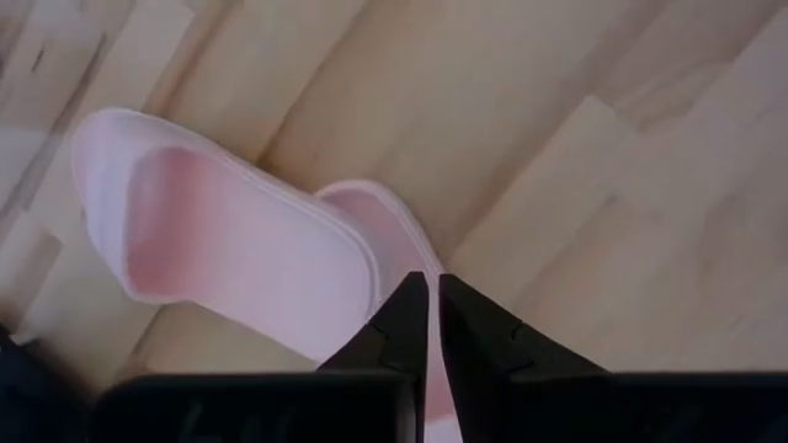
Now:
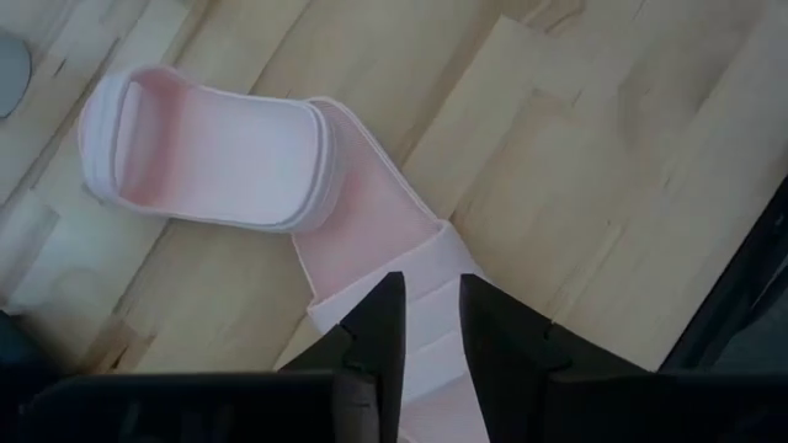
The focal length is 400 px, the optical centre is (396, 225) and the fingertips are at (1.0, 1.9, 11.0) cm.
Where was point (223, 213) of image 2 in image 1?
[239, 315]
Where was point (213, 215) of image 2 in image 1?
[227, 313]
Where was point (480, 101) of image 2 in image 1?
[547, 198]
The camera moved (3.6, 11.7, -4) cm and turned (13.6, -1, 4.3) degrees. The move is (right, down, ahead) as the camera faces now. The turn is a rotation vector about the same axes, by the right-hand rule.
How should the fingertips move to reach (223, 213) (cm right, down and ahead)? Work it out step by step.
Match in image 1: (239, 315)
Lens distortion: small
Corrected for the turn = (239, 315) rotated by (-13.6, 1, -4.3) degrees = (245, 434)
Disparity in y = 434 − 213 = 221 px
Pixels from centre = 434 − 225 = 209 px
Depth = (focal length × move down − pixels from centre × move ahead) / disparity = (400 × 11.7 − 209 × (-4)) / 221 = (4680 − (-836)) / 221 = 5516 / 221 = 25.0 cm
Right of the camera = (x − centre x) × depth / focal length = (223 − 396) × 25.0 / 400 = -10.8 cm
Down from the camera = (y − centre y) × depth / focal length = (213 − 225) × 25.0 / 400 = -0.8 cm
Offset = (right, down, depth) − fingertips = (-10.8, -0.8, 25.0) − (1.0, 1.9, 11.0) = (-11.8, -2.7, 14.0) cm
Between the fingers? no
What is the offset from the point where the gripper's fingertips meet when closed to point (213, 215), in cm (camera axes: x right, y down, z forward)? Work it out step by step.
Match in image 1: (227, 313)
Lens distortion: small
Corrected for the turn = (227, 313) rotated by (-13.6, 1, -4.3) degrees = (232, 433)
Disparity in y = 433 − 215 = 218 px
Pixels from centre = 433 − 225 = 208 px
Depth = (focal length × move down − pixels from centre × move ahead) / disparity = (400 × 11.7 − 208 × (-4)) / 218 = (4680 − (-832)) / 218 = 5512 / 218 = 25.3 cm
Right of the camera = (x − centre x) × depth / focal length = (213 − 396) × 25.3 / 400 = -11.6 cm
Down from the camera = (y − centre y) × depth / focal length = (215 − 225) × 25.3 / 400 = -0.6 cm
Offset = (right, down, depth) − fingertips = (-11.6, -0.6, 25.3) − (1.0, 1.9, 11.0) = (-12.6, -2.5, 14.3) cm
Between the fingers? no
